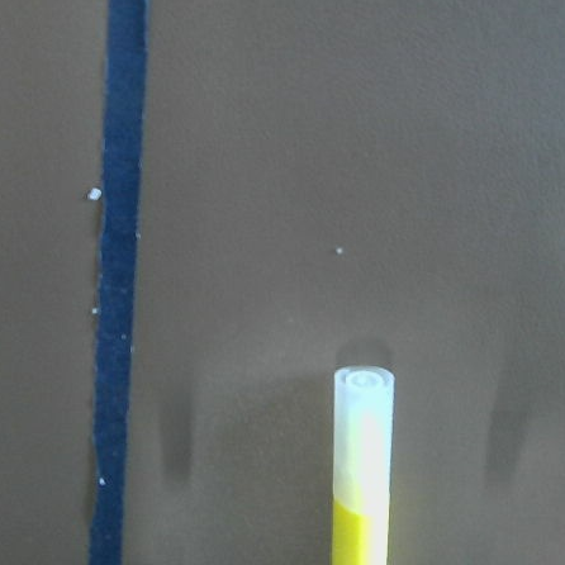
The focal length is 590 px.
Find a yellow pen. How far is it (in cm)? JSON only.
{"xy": [364, 388], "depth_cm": 15.3}
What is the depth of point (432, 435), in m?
0.164
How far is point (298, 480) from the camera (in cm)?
16.9
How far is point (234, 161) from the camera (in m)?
0.147
